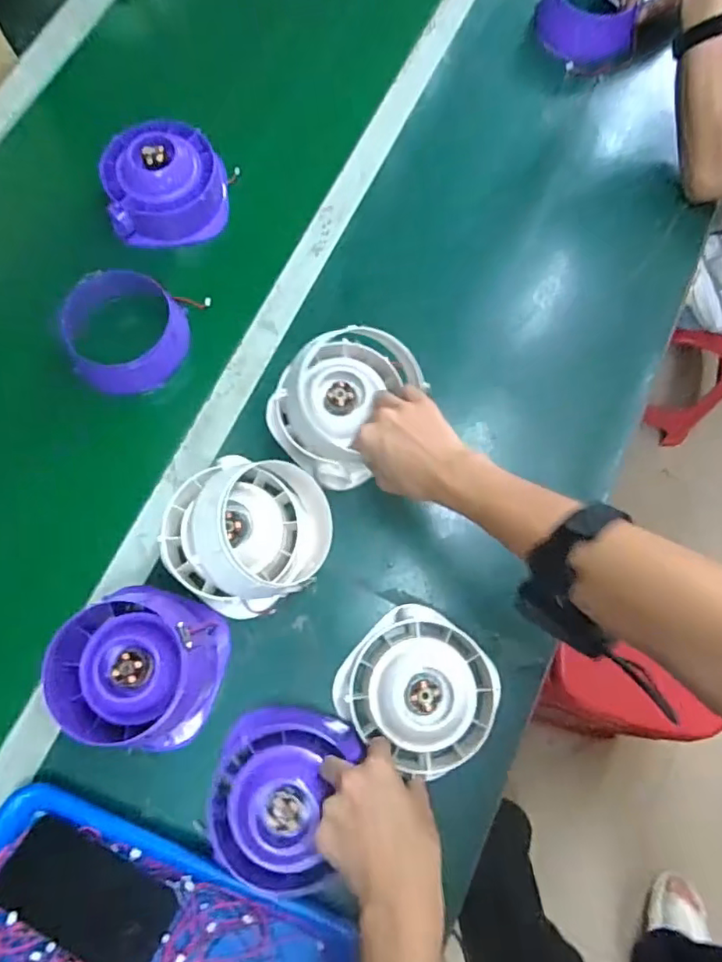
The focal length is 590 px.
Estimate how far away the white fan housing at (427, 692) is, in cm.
54.0
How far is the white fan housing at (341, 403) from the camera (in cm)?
58.3
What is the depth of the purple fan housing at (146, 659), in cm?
51.8
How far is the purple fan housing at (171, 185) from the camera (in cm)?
68.4
